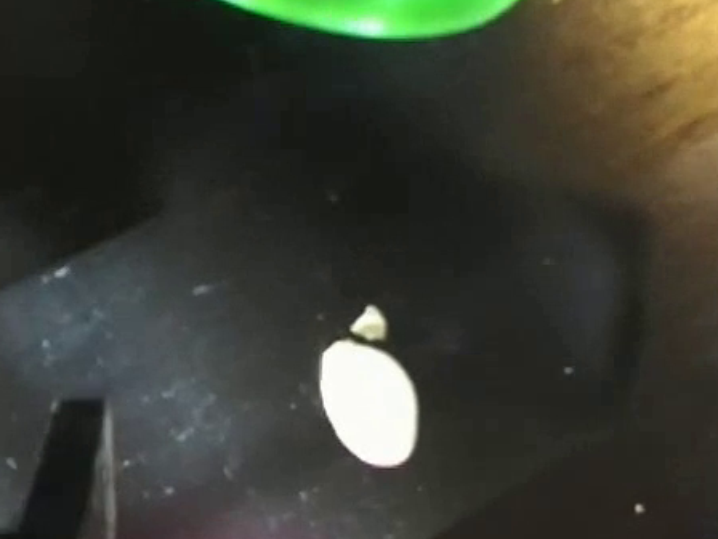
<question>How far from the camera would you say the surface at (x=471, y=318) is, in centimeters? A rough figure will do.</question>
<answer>18 centimeters.</answer>
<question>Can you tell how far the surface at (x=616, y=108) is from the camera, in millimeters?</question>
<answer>167 millimeters.</answer>
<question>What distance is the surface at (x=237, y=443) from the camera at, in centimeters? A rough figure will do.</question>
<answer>18 centimeters.</answer>
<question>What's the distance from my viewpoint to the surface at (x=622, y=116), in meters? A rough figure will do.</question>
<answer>0.17 meters.</answer>
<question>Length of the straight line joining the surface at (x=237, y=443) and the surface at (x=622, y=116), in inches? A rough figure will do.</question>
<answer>3 inches.</answer>
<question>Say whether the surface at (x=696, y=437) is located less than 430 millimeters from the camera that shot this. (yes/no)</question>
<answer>Yes.</answer>
